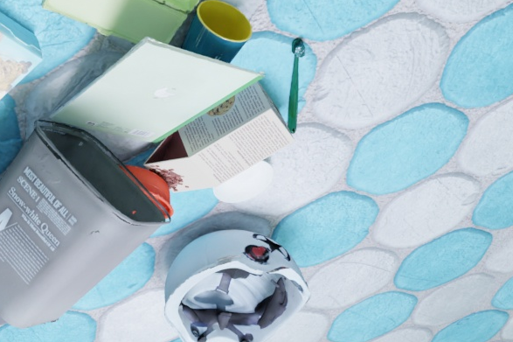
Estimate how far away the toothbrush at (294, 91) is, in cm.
120.3
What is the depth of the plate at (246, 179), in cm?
132.3
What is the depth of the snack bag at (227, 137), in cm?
121.0
